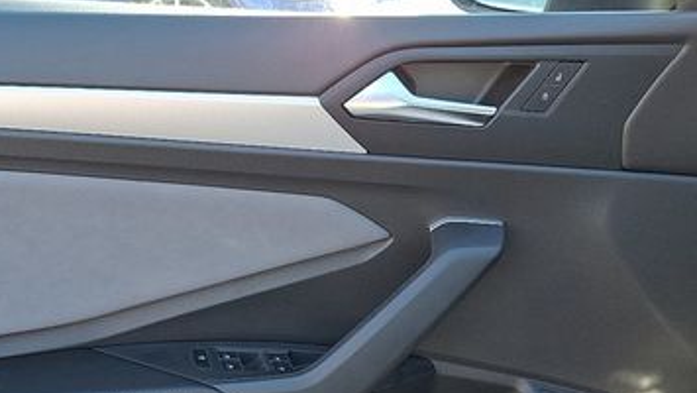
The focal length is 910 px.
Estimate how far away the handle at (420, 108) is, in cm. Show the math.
Endpoints: (347, 101), (495, 113)
True span ~ 12.1 cm
Apparent span = sqrt((495 - 347)**2 + (113 - 101)**2) = 148 px
Distance = focal length * true span / apparent span = 910 * 12.1 / 148 = 74.4 cm
